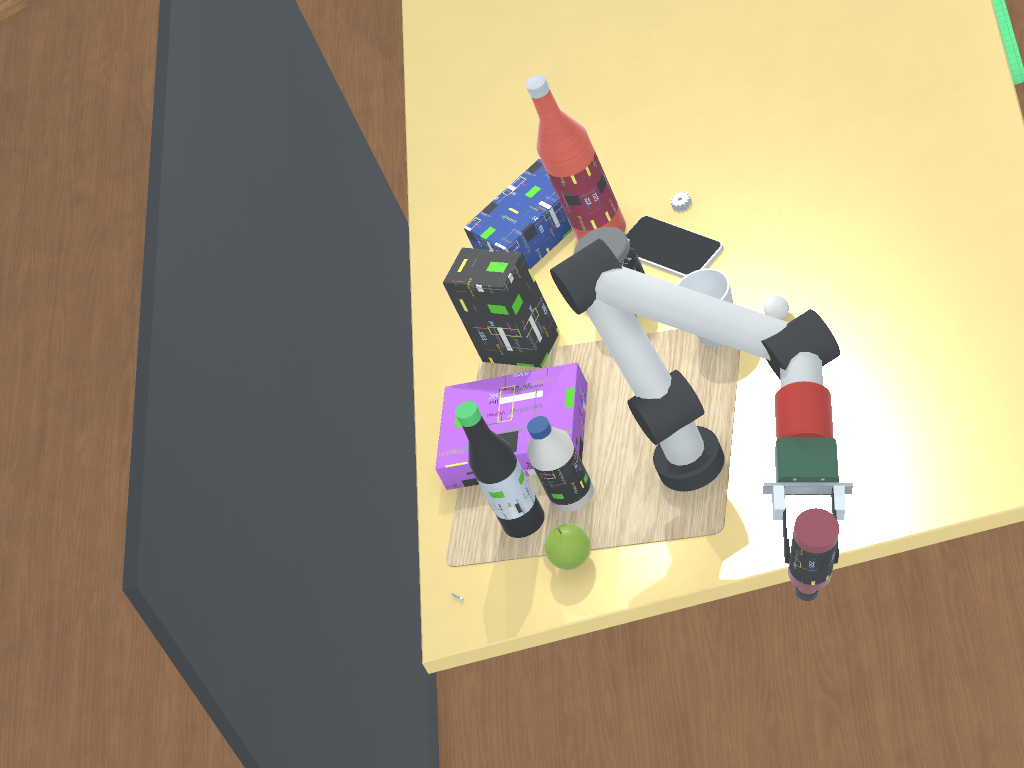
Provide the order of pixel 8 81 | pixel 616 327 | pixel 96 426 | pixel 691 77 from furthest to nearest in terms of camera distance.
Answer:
pixel 8 81, pixel 96 426, pixel 691 77, pixel 616 327

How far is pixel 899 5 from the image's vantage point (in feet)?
14.422

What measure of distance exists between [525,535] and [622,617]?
0.677 feet

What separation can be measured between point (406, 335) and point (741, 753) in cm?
117.6

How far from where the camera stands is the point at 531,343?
4.093 meters

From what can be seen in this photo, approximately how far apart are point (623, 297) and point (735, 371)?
327mm

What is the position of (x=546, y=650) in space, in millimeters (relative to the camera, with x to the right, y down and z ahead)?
(59, 452, 4937)

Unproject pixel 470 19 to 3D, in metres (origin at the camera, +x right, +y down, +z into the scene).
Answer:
(-0.067, -0.592, 4.729)

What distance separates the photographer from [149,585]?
3728 millimetres

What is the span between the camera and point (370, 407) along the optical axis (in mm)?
5036

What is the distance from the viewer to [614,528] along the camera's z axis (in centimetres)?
387.3

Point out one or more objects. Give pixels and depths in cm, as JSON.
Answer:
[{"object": "box", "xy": [522, 218], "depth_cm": 425.6}]

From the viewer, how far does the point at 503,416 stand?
4.017 meters

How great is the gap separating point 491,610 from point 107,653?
63.27 inches

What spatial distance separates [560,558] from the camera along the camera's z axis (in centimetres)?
381.5

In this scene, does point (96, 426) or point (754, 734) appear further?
point (96, 426)

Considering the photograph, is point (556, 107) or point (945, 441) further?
point (556, 107)

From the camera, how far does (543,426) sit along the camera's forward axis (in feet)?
12.584
